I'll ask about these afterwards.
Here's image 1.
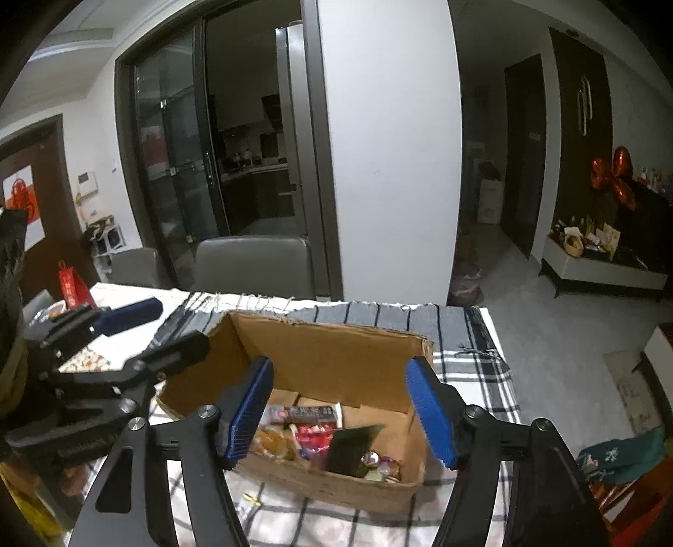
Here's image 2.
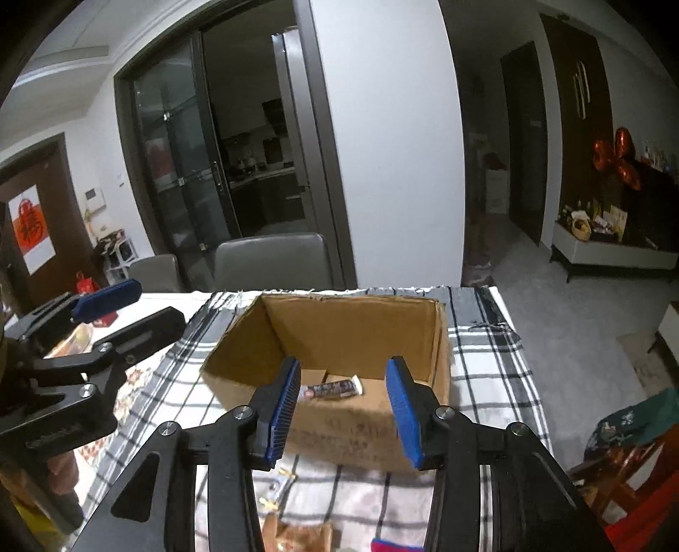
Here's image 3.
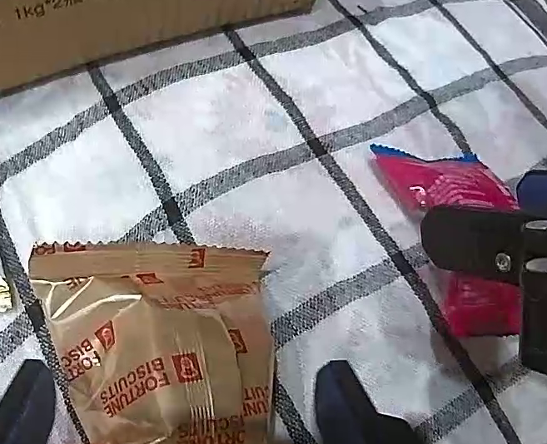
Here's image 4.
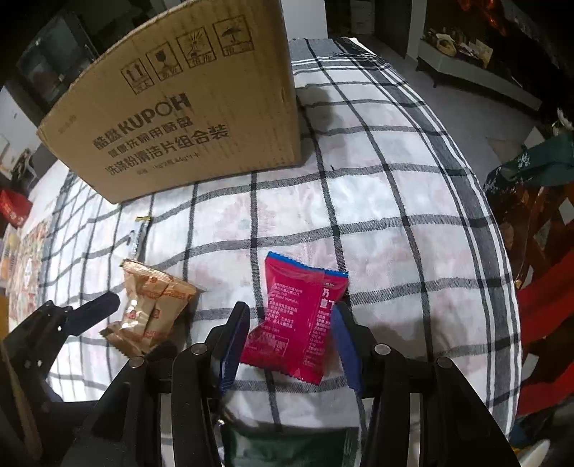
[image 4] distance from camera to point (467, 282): 0.130 meters.
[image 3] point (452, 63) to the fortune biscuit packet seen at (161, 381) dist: 0.199 meters.
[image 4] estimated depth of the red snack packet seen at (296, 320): 0.121 meters.
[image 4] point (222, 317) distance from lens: 0.151 meters.
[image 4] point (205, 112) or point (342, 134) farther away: Point (342, 134).
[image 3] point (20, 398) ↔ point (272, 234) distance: 0.099 meters.
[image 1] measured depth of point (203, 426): 0.068 meters.
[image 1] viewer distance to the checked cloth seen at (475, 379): 0.349 meters.
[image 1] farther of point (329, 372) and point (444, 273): Point (444, 273).
